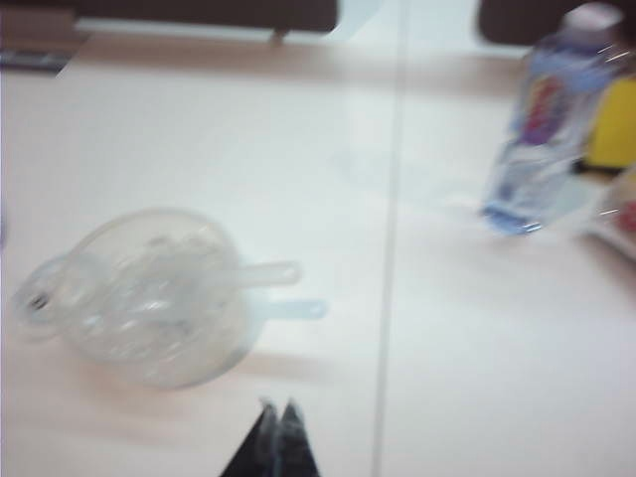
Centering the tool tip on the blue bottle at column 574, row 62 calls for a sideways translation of 189 millimeters right.
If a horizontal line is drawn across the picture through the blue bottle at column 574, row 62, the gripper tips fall below it.
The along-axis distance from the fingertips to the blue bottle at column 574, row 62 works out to 297 millimeters.
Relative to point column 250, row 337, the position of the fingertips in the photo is lower.
